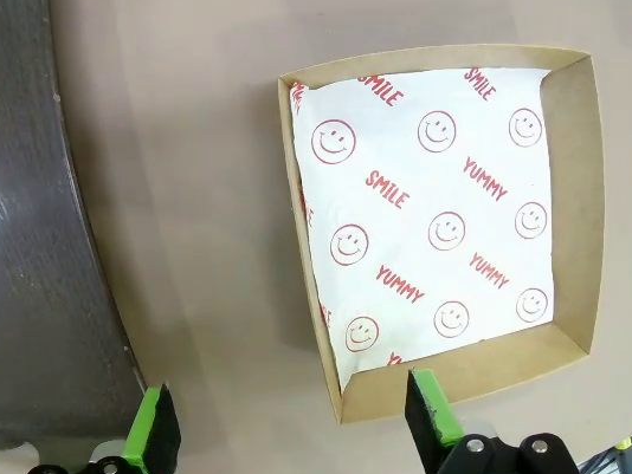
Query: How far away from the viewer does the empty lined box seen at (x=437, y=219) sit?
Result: 18.7 cm
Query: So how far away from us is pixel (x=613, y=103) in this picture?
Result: 18.4 cm
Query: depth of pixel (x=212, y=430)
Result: 20.2 cm
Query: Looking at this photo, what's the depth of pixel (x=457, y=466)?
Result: 8.5 cm
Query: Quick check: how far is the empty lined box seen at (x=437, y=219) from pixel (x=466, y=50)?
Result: 7.5 cm
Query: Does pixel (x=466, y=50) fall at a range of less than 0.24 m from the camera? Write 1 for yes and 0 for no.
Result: 1
